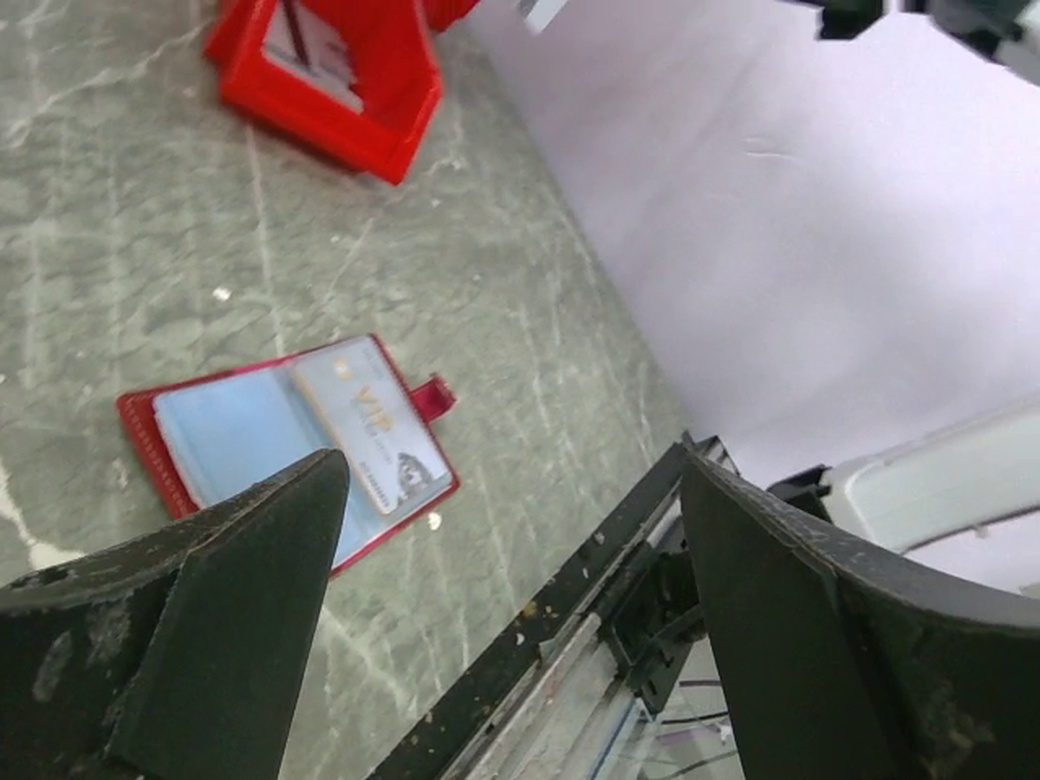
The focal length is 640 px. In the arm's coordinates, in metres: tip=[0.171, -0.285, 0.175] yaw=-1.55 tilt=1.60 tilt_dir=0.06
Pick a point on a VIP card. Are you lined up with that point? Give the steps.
VIP card: pixel (377, 426)
Spot straight below the gripper: (196, 647)
Offset right in the picture ≈ 0.045 m
Offset up in the picture ≈ 0.123 m
Picture right, in the arm's axes = (cos(yaw), sin(yaw)) = (cos(-1.55), sin(-1.55)) = (0.021, -1.000)
Picture up, in the arm's axes = (-sin(yaw), cos(yaw)) = (1.000, 0.021)
Move = offset right × picture right + offset up × picture up = 0.045 × (0.021, -1.000) + 0.123 × (1.000, 0.021) = (0.124, -0.042) m
Goal = tip + move = (0.171, -0.285) + (0.124, -0.042) = (0.295, -0.327) m
Length of the move = √(0.124² + (-0.042)²) = 0.131 m
Lined up (within 0.02 m)? 0.131 ≥ 0.02, so no
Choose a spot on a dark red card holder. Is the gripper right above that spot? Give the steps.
Dark red card holder: pixel (246, 442)
Spot straight below the gripper: (196, 647)
Offset right in the picture ≈ -0.014 m, ignoring height (the point only appears right of the landing spot because of the viewpoint)
Offset up in the picture ≈ 0.080 m
Picture right, in the arm's axes = (cos(yaw), sin(yaw)) = (cos(-1.55), sin(-1.55)) = (0.021, -1.000)
Picture up, in the arm's axes = (-sin(yaw), cos(yaw)) = (1.000, 0.021)
Move = offset right × picture right + offset up × picture up = -0.014 × (0.021, -1.000) + 0.080 × (1.000, 0.021) = (0.080, 0.016) m
Goal = tip + move = (0.171, -0.285) + (0.080, 0.016) = (0.251, -0.269) m
Length of the move = √(0.080² + 0.016²) = 0.082 m
Lined up (within 0.02 m)? 0.082 ≥ 0.02, so no
